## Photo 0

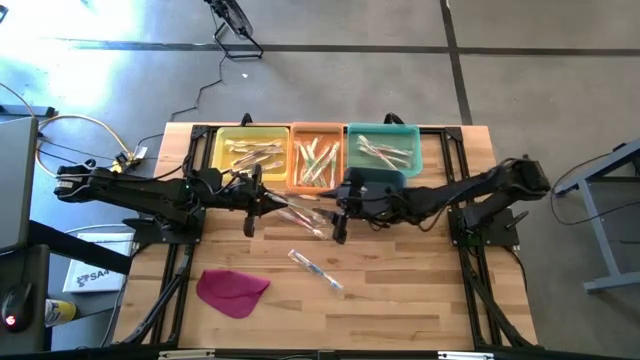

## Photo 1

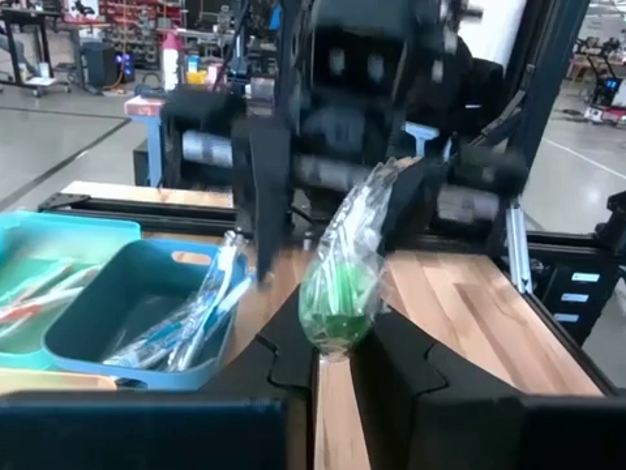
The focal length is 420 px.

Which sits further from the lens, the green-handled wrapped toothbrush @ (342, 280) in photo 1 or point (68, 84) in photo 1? Point (68, 84) in photo 1.
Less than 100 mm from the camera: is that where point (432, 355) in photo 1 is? Yes.
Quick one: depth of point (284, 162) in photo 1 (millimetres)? Approximately 201 mm.
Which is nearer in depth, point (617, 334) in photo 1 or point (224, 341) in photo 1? Point (224, 341) in photo 1.
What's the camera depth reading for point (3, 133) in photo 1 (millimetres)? Approximately 3837 mm.
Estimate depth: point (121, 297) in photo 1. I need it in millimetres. Approximately 464 mm.
